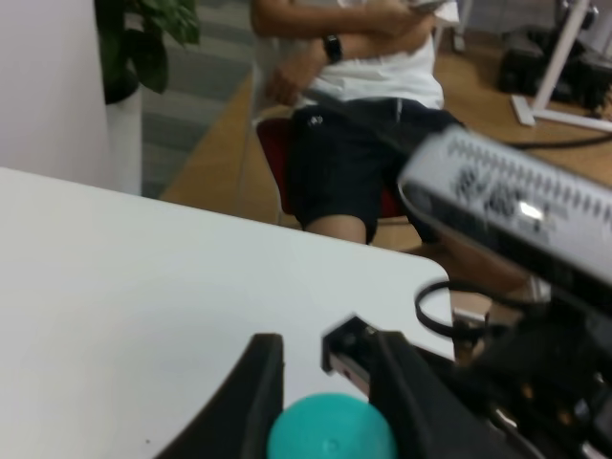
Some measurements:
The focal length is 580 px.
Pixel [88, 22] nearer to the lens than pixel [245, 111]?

yes

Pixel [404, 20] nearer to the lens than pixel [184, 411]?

no

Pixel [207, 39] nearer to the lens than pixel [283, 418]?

no

